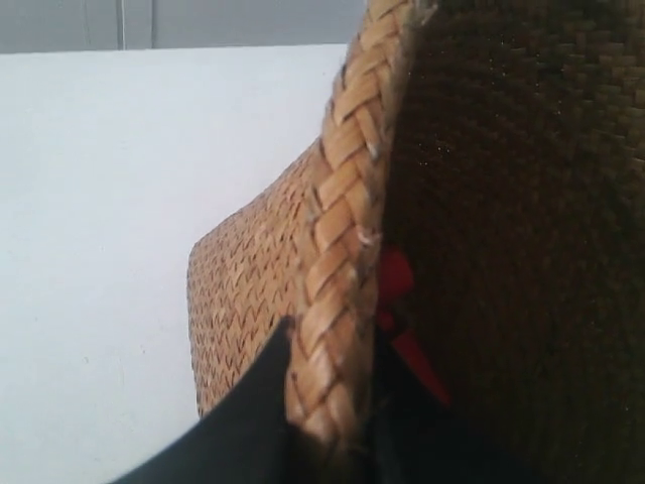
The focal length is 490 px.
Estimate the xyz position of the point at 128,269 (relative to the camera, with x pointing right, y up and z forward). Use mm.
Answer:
(-160, -42, 416)

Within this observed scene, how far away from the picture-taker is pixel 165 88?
0.558m

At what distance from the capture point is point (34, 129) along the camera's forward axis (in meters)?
0.475

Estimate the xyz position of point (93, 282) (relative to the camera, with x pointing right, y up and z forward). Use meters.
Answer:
(-0.182, -0.051, 0.401)

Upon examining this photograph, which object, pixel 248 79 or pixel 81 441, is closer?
pixel 81 441

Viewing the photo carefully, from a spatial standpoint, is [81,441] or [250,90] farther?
[250,90]

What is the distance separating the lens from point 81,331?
1.234 feet

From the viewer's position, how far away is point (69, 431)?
1.101ft

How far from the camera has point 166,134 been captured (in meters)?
0.516

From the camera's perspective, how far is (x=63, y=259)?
0.406m

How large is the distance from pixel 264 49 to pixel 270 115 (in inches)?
4.92

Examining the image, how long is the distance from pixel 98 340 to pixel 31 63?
0.327 m

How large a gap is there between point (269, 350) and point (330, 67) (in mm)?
613

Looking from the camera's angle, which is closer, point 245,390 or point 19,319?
point 245,390

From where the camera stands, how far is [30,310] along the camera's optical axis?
37.5 cm

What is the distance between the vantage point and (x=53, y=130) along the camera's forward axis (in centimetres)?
48.1

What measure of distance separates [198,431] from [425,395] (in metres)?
0.036
